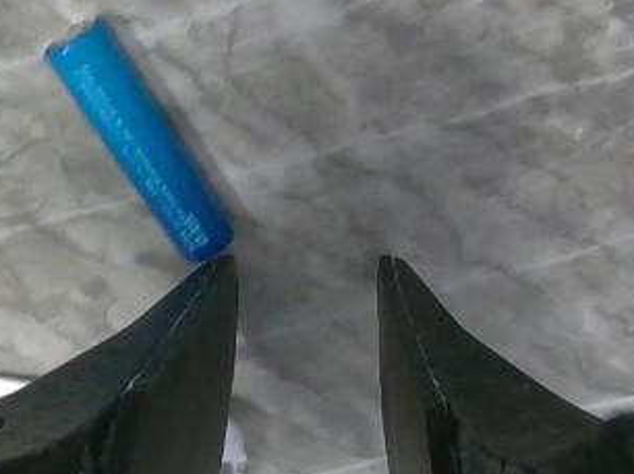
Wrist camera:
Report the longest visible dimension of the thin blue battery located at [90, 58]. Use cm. 4.5
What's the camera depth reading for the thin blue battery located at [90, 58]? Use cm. 12.8
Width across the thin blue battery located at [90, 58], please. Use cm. 1.1
